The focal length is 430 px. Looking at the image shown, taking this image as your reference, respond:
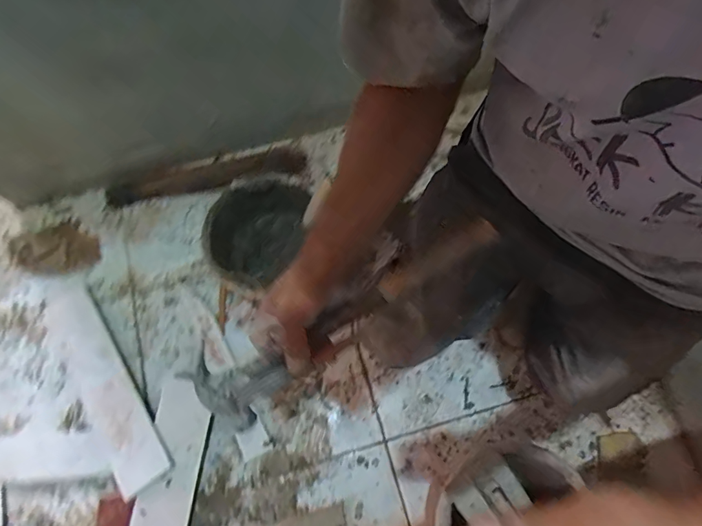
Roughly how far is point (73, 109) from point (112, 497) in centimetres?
80.7

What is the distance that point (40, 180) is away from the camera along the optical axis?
1071 millimetres

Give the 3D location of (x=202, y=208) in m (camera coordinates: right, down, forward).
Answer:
(-0.397, -0.146, 1.156)

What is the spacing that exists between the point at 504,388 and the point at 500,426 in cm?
8.5

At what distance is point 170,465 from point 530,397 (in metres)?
0.819

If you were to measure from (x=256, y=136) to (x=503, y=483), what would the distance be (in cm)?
110.3

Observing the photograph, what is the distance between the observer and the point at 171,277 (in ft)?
3.646

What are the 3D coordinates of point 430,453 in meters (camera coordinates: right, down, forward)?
(0.179, 0.428, 0.969)

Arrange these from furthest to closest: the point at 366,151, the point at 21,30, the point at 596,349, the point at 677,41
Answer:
the point at 596,349
the point at 21,30
the point at 366,151
the point at 677,41

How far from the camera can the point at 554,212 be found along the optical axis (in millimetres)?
424

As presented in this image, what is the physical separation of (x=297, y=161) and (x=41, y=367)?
2.712 feet

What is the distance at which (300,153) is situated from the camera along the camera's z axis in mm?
1226

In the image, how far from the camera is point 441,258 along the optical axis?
447 mm

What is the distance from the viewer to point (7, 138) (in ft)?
2.637

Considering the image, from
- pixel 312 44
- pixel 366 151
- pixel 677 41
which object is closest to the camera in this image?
pixel 677 41

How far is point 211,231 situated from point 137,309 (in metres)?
0.334

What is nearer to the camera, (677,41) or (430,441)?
(677,41)

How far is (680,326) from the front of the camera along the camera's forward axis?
20.37 inches

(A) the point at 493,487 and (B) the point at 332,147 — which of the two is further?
(B) the point at 332,147

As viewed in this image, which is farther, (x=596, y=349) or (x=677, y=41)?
(x=596, y=349)

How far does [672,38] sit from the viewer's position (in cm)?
18.1

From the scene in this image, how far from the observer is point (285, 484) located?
94.6 cm

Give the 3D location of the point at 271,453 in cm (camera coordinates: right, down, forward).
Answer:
(-17.7, 42.8, 96.8)
